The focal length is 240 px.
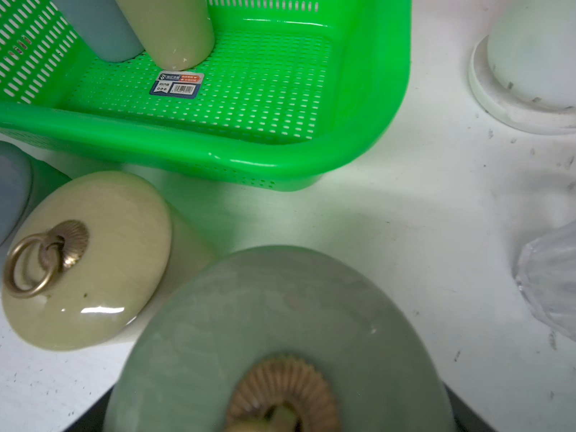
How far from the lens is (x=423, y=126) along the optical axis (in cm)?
22.7

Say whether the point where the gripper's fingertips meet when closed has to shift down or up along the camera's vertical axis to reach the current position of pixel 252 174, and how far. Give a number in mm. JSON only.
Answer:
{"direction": "up", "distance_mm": 68}

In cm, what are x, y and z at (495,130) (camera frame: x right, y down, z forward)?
(18.3, -7.1, 22.3)

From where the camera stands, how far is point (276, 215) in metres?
0.203

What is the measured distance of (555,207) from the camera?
197 mm

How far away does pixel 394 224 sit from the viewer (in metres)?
0.197

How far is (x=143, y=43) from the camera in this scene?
246 mm

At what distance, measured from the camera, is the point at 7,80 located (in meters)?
0.222

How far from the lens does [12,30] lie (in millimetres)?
222

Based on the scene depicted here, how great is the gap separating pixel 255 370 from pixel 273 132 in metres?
0.206

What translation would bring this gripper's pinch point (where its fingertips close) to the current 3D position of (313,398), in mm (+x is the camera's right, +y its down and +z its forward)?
(9, -15, -45)

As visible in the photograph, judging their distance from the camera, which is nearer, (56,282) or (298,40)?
(56,282)

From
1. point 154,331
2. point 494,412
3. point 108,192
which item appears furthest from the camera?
point 494,412

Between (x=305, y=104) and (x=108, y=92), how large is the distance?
0.721 ft

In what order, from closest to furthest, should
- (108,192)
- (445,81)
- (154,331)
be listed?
(154,331) < (108,192) < (445,81)

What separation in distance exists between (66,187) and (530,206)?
312mm

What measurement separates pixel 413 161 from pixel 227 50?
0.747 feet

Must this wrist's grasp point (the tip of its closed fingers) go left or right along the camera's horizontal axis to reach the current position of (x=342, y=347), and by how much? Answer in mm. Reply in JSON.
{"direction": "right", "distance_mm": 16}

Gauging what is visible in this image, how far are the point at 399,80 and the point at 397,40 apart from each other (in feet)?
0.089

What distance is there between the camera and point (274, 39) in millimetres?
273

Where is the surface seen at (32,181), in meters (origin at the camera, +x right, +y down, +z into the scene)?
(-0.143, -0.018, 0.128)

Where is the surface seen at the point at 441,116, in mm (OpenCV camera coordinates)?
(140, -86, 230)

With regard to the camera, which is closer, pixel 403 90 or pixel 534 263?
pixel 403 90

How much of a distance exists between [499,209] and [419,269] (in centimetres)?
8.1

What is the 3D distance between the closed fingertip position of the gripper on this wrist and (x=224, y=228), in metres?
0.123

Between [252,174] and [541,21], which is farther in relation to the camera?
[541,21]

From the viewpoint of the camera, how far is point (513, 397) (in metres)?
0.157
